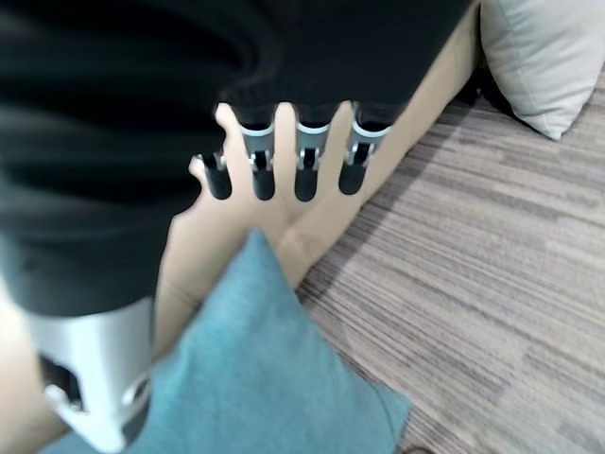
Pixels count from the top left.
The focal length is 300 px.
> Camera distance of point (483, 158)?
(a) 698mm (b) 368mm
a
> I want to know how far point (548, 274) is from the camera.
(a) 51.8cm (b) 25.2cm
a
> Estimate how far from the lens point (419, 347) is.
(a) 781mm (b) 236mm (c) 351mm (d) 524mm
d
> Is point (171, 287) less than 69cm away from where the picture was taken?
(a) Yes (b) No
a
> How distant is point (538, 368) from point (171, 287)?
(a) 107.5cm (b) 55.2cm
b
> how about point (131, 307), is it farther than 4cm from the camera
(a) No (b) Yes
b
